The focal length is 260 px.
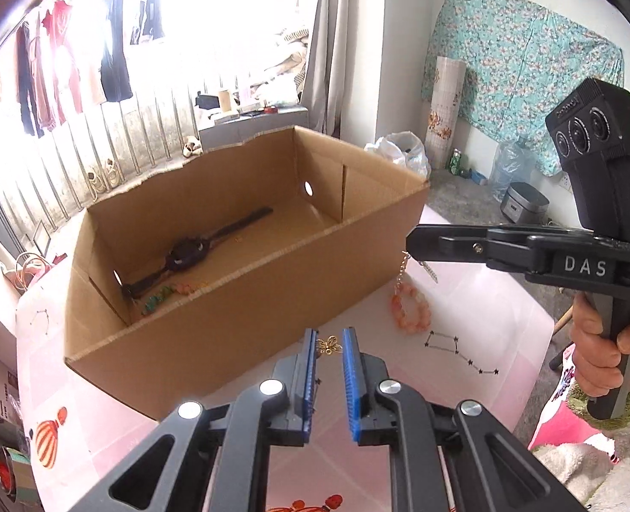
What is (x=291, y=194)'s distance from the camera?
38.0 cm

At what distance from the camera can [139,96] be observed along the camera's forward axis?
1.393 metres

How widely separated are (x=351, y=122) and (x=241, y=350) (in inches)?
62.90

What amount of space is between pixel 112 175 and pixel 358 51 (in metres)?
1.924

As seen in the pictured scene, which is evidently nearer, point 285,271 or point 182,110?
point 285,271

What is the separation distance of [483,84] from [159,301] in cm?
186.7

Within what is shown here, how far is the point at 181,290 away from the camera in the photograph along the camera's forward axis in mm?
250

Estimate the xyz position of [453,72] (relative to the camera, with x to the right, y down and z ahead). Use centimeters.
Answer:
(78.9, -110.0, 111.4)

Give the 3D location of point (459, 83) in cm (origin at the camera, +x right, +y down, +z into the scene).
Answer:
(85.0, -106.2, 115.8)

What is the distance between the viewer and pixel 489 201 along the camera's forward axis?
131.0cm

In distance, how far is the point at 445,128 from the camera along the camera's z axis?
1.364 meters

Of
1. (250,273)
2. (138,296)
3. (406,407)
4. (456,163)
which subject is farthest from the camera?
(456,163)

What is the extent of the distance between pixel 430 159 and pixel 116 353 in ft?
5.956

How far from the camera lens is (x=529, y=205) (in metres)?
0.987

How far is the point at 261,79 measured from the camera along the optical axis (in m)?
1.385

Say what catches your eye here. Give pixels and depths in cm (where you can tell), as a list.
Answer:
- pink bead bracelet (411, 314)
- water jug (511, 166)
- pink tablecloth (475, 329): 21.0 cm
- small gold butterfly charm (329, 344)
- dark wristwatch (188, 254): 28.2 cm
- open cardboard box (248, 329): 16.3 cm

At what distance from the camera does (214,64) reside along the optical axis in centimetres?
162.3
